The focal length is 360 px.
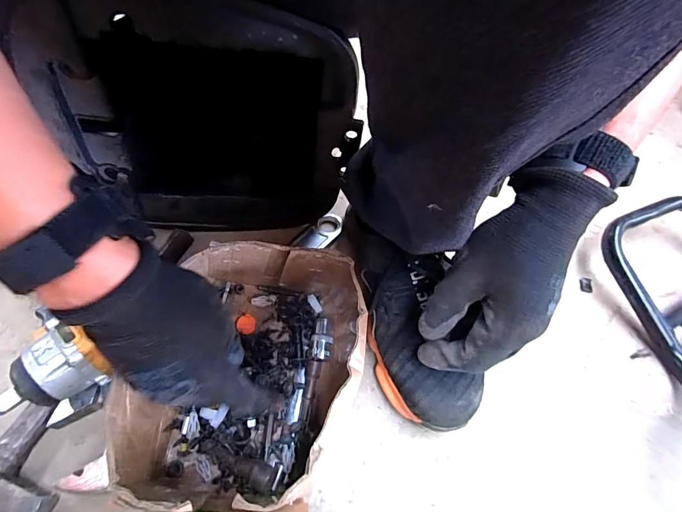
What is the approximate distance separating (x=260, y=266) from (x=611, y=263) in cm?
38.9

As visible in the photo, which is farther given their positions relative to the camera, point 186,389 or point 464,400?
point 464,400

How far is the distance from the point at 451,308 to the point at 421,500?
0.172 metres

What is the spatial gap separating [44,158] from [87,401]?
243mm

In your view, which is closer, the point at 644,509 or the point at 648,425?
the point at 644,509

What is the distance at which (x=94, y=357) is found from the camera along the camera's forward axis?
0.278m

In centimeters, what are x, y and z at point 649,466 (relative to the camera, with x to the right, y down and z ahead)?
(27.7, 18.9, 33.6)

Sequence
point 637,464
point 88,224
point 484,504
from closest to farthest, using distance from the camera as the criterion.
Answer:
point 88,224, point 484,504, point 637,464

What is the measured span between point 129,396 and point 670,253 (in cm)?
62.8

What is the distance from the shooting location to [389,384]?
1.112 feet

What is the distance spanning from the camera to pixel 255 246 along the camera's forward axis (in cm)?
29.7

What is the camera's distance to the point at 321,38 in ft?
0.963

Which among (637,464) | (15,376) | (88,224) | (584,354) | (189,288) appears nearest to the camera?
(88,224)

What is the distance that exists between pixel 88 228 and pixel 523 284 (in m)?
0.249

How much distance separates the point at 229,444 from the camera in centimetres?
31.2

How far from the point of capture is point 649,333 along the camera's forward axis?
1.300ft

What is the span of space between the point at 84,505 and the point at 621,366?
52.1 cm

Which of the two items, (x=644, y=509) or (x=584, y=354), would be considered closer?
(x=644, y=509)

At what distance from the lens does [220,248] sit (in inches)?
11.35

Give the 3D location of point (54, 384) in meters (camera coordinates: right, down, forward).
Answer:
(-0.219, 0.098, 0.271)

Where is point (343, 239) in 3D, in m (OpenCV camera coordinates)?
(0.002, -0.020, 0.443)

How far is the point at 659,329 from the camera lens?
1.286ft

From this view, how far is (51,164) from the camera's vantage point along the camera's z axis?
0.543ft
